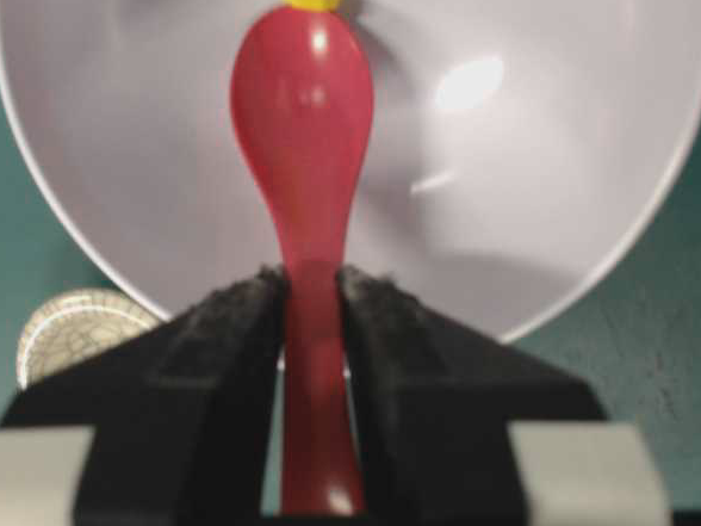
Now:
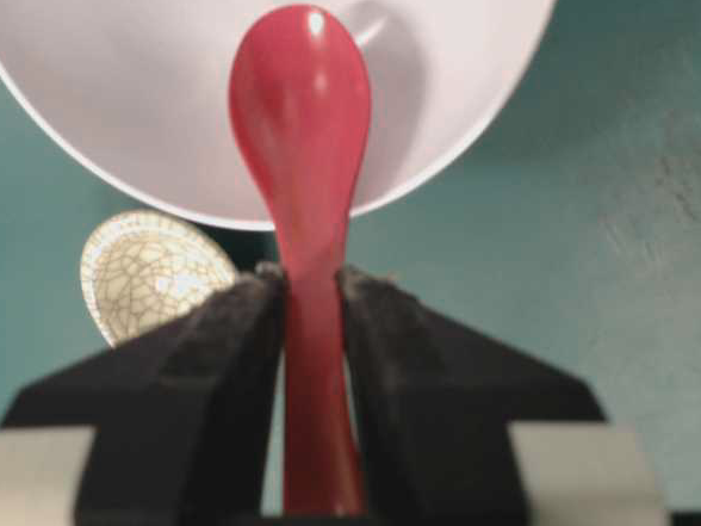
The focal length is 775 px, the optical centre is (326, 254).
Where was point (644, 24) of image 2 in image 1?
[674, 222]
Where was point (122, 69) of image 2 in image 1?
[142, 146]
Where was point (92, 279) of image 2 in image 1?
[31, 352]
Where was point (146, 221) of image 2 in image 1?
[113, 303]
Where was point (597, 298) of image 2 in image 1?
hidden
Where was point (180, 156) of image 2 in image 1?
[189, 258]
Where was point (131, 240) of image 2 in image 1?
[89, 318]
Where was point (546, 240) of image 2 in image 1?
hidden
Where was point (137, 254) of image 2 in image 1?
[88, 331]
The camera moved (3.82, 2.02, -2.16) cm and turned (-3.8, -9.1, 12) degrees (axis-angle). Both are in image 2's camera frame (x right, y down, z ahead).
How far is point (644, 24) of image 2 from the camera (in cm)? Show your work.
Same point in image 1: (674, 222)
Lens distortion: small
Corrected for the turn = (674, 222) rotated by (3.8, 9.1, -12) degrees = (816, 73)
Parallax in x = 816 − 644 = 172 px
Pixels from centre = 816 − 326 = 490 px
Depth = (focal length × move right − pixels from centre × move ahead) / parallax = (775 × 3.82 − 490 × (-2.16)) / 172 = (2960.5 − (-1058.4)) / 172 = 4018.9 / 172 = 23.4 cm
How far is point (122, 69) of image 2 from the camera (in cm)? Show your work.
Same point in image 1: (142, 146)
Lens distortion: small
Corrected for the turn = (142, 146) rotated by (3.8, 9.1, -12) degrees = (243, 124)
Parallax in x = 243 − 122 = 121 px
Pixels from centre = 243 − 326 = -83 px
Depth = (focal length × move right − pixels from centre × move ahead) / parallax = (775 × 3.82 − (-83) × (-2.16)) / 121 = (2960.5 − 179.28) / 121 = 2781.22 / 121 = 23.0 cm
